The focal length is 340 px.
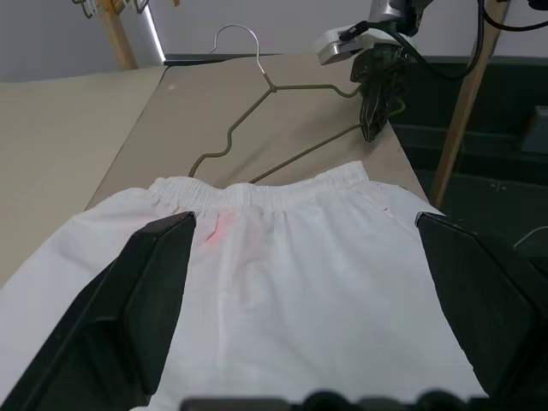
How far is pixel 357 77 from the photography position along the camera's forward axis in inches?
15.62

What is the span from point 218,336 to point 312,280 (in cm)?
8.5

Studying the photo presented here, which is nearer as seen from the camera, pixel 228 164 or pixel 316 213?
pixel 316 213

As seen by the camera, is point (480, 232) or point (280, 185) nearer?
point (480, 232)

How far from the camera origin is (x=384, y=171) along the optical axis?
15.11 inches

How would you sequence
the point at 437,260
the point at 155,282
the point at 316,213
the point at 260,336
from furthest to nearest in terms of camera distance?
the point at 316,213 → the point at 260,336 → the point at 437,260 → the point at 155,282

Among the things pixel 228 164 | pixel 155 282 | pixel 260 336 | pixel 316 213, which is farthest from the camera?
pixel 228 164

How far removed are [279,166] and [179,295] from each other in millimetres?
328

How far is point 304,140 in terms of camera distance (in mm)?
445

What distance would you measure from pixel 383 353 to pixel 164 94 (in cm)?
56.0

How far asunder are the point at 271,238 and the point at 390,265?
0.10m

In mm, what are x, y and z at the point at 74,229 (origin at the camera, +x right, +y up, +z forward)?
(-193, -22, 328)

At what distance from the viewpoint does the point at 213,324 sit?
24.3cm

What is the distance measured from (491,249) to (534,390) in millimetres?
27

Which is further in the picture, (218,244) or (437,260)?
(218,244)

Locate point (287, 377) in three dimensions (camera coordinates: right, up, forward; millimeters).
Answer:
(10, -111, 221)

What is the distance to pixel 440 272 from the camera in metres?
0.09

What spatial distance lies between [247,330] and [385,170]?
24.2 centimetres

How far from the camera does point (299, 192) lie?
0.34m

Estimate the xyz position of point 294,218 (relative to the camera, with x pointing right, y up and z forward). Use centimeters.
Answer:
(2.1, -1.1, 32.2)

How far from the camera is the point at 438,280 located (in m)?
0.09

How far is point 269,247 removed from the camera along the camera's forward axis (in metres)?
0.30

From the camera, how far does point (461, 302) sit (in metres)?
0.08
